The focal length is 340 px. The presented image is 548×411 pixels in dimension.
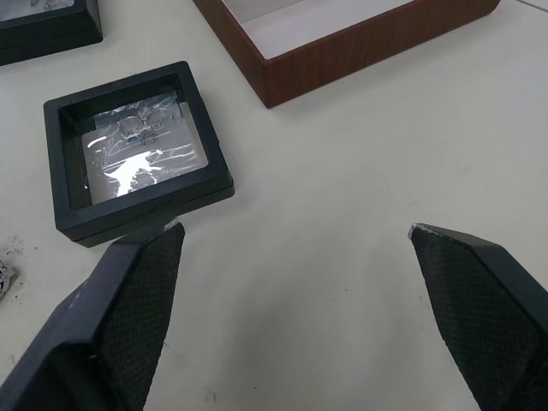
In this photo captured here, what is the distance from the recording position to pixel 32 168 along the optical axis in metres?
0.152

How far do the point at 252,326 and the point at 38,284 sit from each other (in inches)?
3.34

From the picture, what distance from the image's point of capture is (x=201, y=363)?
0.376 ft

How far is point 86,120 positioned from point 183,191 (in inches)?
2.77

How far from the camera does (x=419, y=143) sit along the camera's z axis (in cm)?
15.5

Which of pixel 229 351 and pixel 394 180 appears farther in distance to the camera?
pixel 394 180

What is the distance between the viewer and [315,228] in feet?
0.444

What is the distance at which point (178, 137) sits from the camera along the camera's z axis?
0.507 feet

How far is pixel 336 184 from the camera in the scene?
0.473 feet

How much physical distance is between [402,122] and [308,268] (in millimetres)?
88

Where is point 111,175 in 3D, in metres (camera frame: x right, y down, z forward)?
(-0.071, -0.014, 0.148)

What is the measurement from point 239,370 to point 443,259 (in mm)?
75

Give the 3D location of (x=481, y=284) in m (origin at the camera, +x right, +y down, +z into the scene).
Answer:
(0.044, 0.016, 0.070)

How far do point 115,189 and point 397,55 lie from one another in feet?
0.528

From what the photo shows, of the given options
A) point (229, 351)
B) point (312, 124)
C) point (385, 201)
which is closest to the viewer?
point (229, 351)

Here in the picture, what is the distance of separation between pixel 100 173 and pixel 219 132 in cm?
5.7

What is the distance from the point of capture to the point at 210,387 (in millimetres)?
112

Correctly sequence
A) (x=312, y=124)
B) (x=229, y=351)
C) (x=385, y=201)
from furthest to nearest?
(x=312, y=124) → (x=385, y=201) → (x=229, y=351)

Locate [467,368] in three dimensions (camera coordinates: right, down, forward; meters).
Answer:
(0.044, 0.037, 0.075)

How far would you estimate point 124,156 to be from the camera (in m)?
0.152

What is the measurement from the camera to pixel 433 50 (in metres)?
0.182

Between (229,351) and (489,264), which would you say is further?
(229,351)

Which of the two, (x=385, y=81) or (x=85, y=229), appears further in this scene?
(x=385, y=81)
